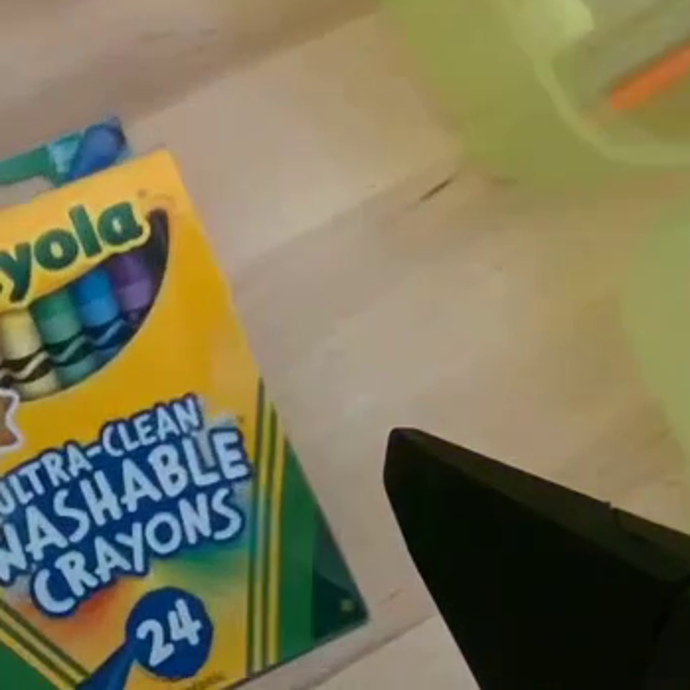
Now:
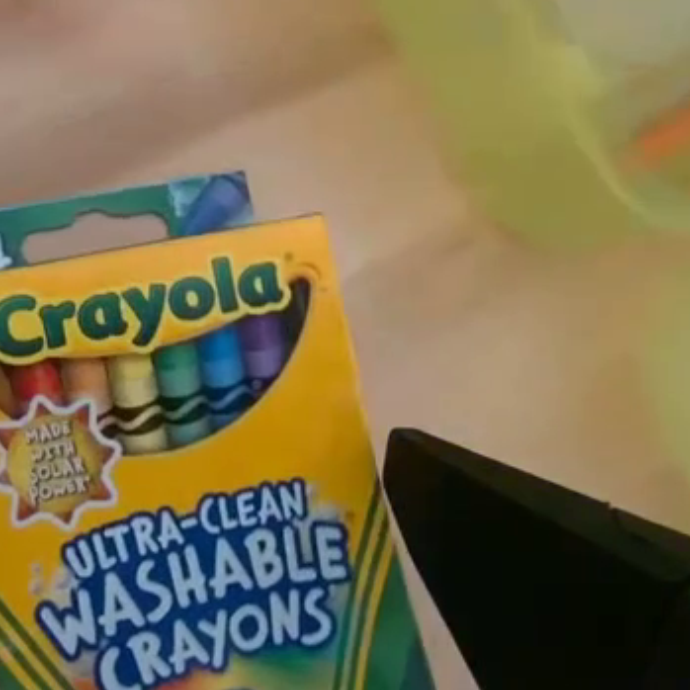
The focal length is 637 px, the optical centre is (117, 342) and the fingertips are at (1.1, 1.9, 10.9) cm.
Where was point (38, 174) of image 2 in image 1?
[33, 132]
